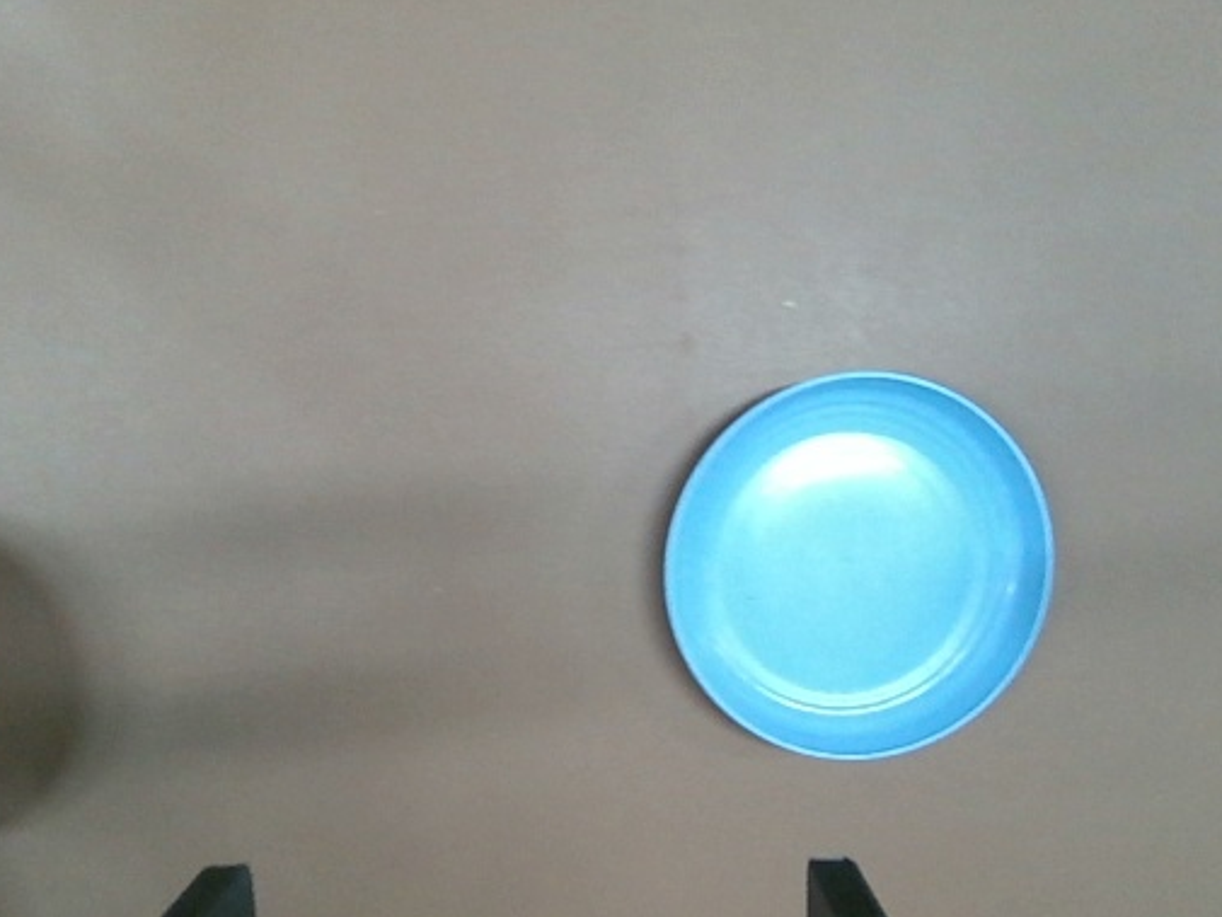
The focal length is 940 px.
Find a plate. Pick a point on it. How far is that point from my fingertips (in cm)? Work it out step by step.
Where the fingertips would meet: at (532, 877), depth ≈ 16.4 cm
Plate: at (860, 557), depth ≈ 48.3 cm
Forward = object depth − fingertip depth = 48.3 − 16.4 = 31.9 cm
Right of the fingertips ≈ 14.8 cm
Down from the fingertips ≈ -4.9 cm
Total distance = √(forward² + right² + down²) = √(31.9² + 14.8² + (-4.9)²) = 35.5 cm
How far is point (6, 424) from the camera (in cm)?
46.6
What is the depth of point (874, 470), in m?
0.478
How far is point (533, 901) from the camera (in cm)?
50.6
